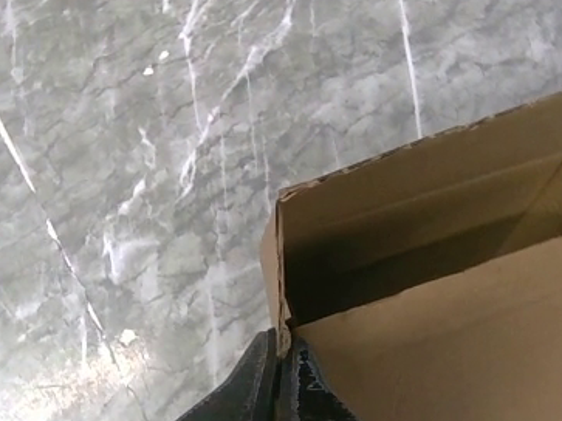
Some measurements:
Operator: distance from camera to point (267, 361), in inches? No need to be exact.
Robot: It's about 5 inches away.
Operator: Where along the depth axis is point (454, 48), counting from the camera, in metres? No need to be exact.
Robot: I'd say 0.31 metres.
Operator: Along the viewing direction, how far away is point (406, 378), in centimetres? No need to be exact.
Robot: About 16 centimetres.
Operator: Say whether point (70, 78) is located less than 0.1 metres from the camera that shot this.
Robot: no
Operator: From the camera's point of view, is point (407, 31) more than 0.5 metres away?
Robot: no
